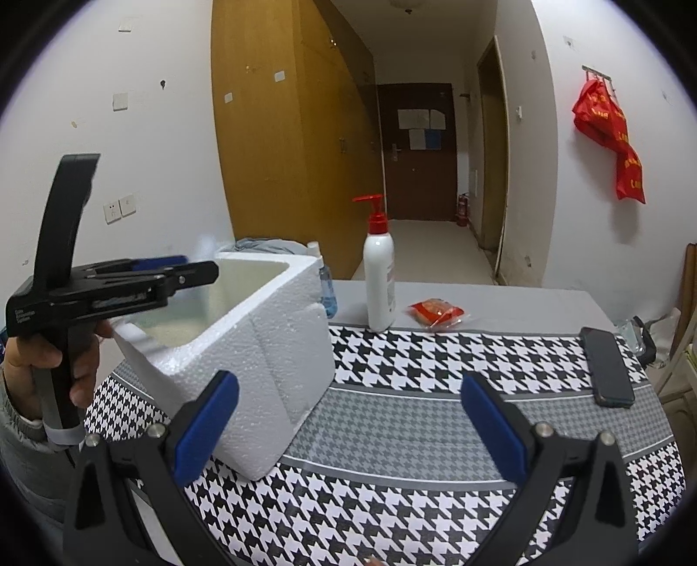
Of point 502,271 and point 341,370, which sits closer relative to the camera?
point 341,370

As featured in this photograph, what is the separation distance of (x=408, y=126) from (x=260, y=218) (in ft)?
9.116

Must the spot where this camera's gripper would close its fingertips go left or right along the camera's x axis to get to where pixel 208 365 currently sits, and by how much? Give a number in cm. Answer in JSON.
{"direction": "left", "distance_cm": 9.0}

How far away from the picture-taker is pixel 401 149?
129.29 inches

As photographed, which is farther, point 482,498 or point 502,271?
point 502,271

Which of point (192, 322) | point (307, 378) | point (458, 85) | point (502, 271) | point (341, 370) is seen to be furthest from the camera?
point (458, 85)

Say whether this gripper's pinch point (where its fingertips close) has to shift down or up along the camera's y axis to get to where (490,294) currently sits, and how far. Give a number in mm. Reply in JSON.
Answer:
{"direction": "up", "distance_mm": 40}

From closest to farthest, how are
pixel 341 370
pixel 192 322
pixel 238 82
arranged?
pixel 192 322 < pixel 341 370 < pixel 238 82

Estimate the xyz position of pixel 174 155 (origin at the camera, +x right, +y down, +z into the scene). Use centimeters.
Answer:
(-92.3, -74.5, 103.4)

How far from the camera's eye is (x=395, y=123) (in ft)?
10.179

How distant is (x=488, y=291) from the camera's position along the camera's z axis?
0.473 m

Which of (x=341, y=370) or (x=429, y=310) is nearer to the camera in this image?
(x=341, y=370)

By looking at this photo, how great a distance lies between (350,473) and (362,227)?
2521mm

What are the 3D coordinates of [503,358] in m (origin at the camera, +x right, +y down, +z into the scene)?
(0.215, 0.087, 0.321)

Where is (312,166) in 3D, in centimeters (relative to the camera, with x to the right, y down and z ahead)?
(-21.1, -73.5, 138.0)

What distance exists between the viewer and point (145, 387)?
221 mm

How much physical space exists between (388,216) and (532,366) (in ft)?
12.430

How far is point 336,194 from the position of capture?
1.784m

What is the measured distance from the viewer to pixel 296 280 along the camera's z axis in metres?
0.231

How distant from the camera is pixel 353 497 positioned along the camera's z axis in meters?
0.194

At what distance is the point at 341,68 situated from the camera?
1598 millimetres

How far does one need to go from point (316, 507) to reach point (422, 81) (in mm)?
4117

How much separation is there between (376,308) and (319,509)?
0.277 m

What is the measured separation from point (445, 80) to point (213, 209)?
3.403 meters

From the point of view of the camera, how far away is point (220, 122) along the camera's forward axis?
1.244 m

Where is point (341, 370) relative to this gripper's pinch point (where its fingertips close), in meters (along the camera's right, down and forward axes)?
(-0.012, 0.062, 0.215)

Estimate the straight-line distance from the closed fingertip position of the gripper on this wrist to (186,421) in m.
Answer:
0.082
